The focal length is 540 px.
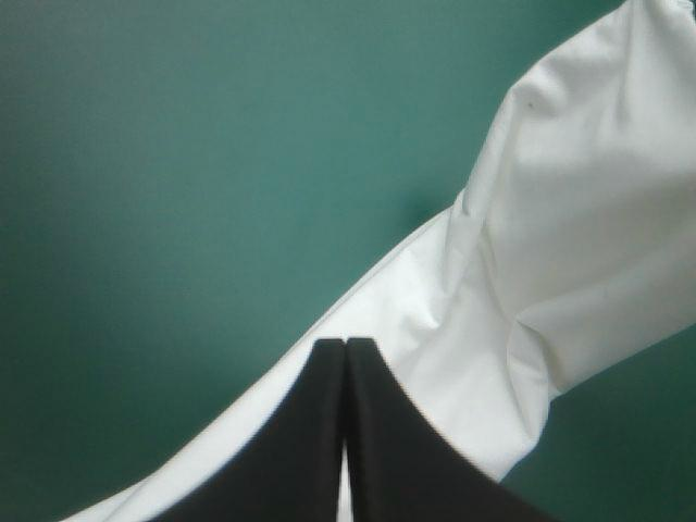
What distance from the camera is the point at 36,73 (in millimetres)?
333

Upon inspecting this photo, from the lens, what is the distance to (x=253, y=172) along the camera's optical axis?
349 mm

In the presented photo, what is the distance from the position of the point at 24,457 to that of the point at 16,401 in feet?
0.10

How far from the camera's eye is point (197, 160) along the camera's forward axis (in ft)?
1.12

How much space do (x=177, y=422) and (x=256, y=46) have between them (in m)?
0.25

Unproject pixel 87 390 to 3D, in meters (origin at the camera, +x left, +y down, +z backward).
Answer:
(0.141, 0.086, -0.299)

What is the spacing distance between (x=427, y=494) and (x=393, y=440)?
14mm

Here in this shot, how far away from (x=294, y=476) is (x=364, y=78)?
0.35 meters

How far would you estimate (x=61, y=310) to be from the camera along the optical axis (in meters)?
0.30

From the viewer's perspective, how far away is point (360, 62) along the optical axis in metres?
0.39

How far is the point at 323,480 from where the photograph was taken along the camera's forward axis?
67 millimetres

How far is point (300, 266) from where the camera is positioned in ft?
1.12

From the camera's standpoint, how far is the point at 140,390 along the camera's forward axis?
0.998ft

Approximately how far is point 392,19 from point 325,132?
0.11 metres

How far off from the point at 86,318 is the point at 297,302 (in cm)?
12.0

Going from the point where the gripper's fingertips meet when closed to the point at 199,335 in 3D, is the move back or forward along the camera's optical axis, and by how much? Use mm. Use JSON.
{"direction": "forward", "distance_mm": 198}

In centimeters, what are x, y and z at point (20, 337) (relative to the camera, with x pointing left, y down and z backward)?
(17.7, 5.7, -29.8)

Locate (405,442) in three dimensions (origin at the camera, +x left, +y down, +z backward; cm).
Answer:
(-0.9, 2.9, -7.7)

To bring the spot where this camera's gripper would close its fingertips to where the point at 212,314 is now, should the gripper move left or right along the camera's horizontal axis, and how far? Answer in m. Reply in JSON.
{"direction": "left", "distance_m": 0.080}

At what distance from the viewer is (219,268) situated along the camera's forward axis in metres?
0.33

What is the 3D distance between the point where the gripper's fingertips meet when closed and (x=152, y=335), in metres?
0.22

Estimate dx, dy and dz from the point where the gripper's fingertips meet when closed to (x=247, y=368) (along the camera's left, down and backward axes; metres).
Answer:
(0.058, 0.048, -0.199)
